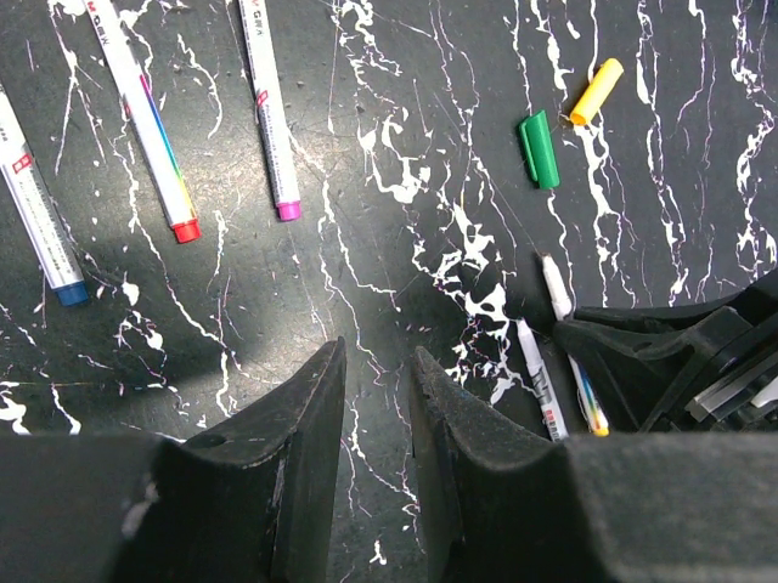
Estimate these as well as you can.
If a loop walks image rows from top to bottom, which of the green cap at x=533, y=130 or the white pen at x=541, y=381 does it hit last? Answer: the white pen
Cutting the print down the middle and keeping only the left piece, would you still have most of the green cap at x=533, y=130? Answer: no
